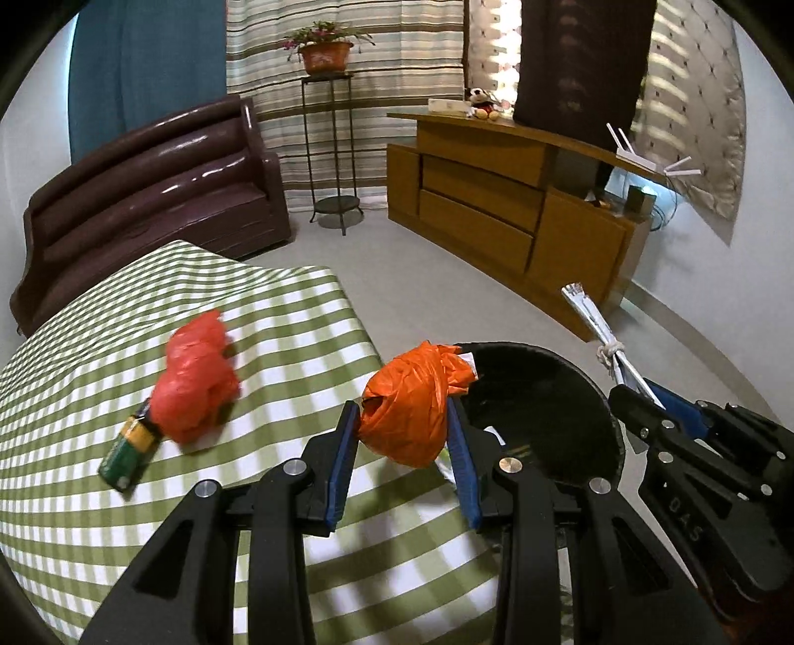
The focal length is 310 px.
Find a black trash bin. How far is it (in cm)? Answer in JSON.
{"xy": [541, 412], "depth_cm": 31.9}
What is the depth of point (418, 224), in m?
1.600
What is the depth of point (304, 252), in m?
1.537
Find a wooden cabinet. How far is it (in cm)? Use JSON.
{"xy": [501, 198], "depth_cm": 105.9}
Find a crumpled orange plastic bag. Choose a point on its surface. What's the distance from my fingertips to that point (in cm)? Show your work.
Where the fingertips would meet: pixel (400, 412), depth ≈ 13.1 cm
Crumpled orange plastic bag: pixel (415, 407), depth ≈ 10.1 cm
Forward = object depth − fingertip depth = 10.1 − 13.1 = -3.0 cm
Right of the fingertips ≈ 0.5 cm
Down from the fingertips ≈ -1.0 cm
Distance = √(forward² + right² + down²) = √((-3.0)² + 0.5² + (-1.0)²) = 3.2 cm
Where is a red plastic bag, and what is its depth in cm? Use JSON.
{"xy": [196, 377], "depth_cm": 14.9}
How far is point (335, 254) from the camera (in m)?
1.509
